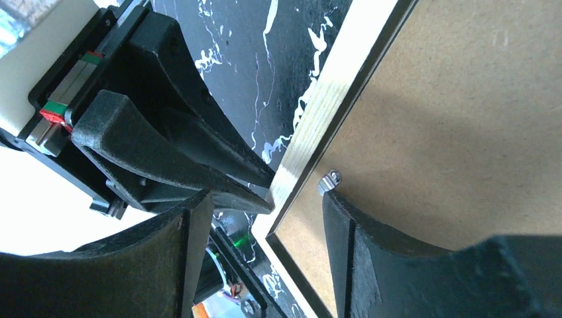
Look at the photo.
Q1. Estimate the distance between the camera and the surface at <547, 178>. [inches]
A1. 3.2 inches, roughly.

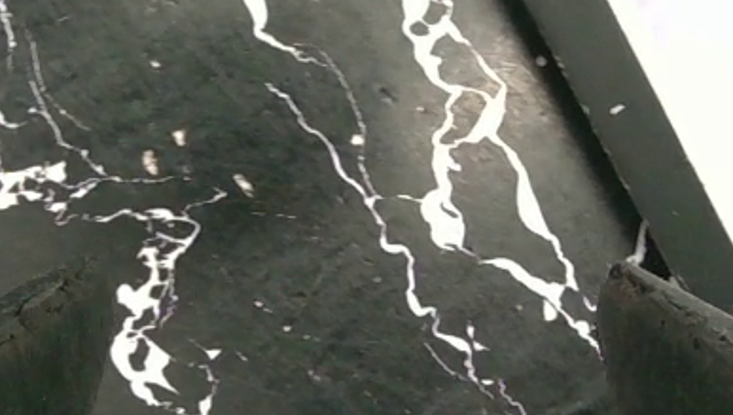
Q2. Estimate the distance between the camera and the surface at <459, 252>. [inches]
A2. 10.4 inches, roughly.

